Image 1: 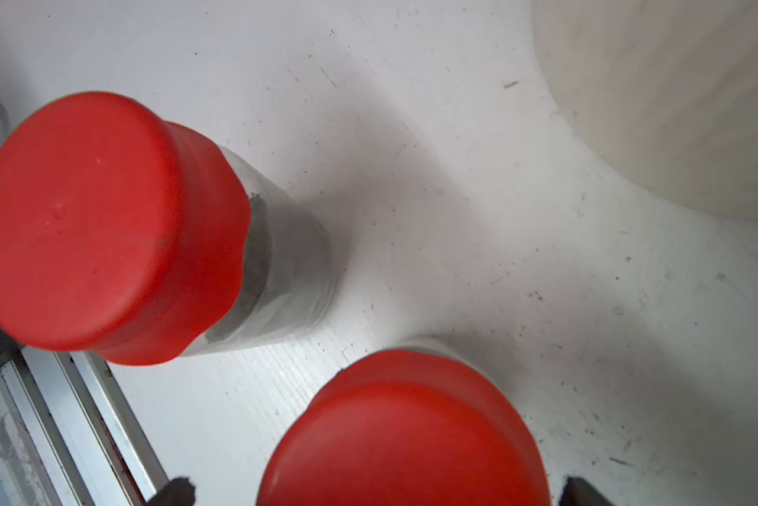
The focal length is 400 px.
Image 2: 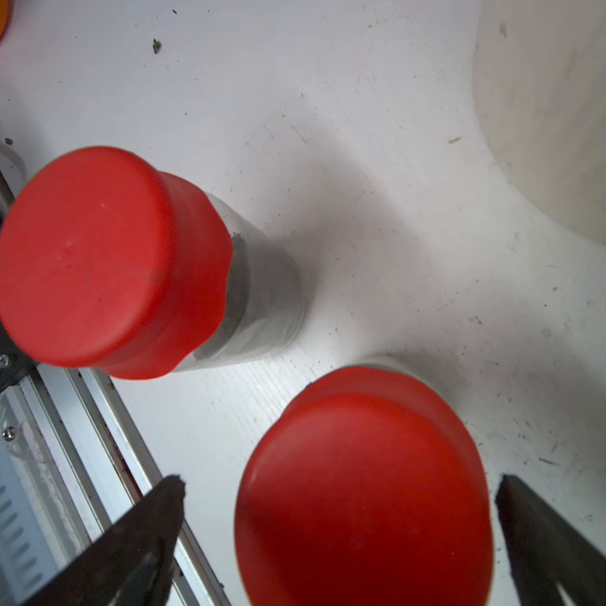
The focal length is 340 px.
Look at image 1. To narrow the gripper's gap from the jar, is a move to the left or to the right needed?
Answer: left
